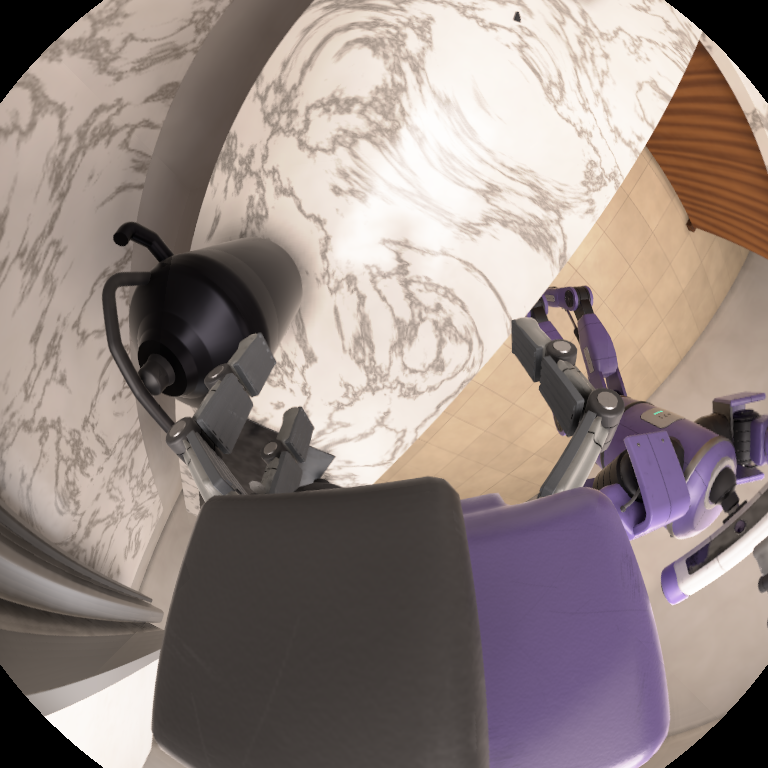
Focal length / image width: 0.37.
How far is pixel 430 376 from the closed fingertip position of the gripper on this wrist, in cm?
44.1

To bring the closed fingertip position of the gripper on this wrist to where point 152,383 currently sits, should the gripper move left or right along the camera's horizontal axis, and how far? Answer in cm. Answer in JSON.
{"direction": "left", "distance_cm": 24.3}

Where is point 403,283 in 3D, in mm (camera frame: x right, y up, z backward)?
(34, 173, -472)

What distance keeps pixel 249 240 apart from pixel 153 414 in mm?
292

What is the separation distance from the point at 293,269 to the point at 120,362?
303 millimetres

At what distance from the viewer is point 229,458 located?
791 millimetres

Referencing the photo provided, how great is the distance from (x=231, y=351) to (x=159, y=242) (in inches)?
6.76

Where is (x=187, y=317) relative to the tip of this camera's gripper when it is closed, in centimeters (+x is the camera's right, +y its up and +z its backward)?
(-20.9, 5.5, -8.8)

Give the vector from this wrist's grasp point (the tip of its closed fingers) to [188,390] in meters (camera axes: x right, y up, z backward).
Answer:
(-0.227, -0.020, -0.117)

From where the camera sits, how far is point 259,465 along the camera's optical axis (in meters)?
0.797

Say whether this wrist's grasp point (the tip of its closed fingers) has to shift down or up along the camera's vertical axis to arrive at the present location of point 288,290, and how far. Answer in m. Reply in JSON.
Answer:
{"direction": "up", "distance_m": 0.124}

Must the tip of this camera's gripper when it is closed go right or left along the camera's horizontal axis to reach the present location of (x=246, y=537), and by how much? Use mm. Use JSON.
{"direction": "left", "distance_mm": 20}

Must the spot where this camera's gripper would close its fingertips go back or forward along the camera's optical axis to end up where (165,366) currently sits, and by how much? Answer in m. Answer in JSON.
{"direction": "forward", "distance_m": 0.087}

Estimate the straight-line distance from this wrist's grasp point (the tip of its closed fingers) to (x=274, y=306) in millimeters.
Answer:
248

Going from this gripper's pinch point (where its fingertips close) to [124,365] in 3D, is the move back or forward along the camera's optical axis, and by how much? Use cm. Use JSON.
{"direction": "forward", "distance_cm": 4.3}

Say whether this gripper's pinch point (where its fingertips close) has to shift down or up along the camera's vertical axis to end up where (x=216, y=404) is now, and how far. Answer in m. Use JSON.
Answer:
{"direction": "down", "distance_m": 0.021}

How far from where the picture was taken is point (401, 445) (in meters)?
0.715

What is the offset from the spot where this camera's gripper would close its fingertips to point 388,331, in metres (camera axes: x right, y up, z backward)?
(0.002, 0.085, -0.375)

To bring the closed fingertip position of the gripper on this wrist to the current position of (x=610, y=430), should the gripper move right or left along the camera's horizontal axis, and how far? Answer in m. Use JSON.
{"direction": "right", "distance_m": 0.074}

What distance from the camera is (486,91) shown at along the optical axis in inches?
10.10
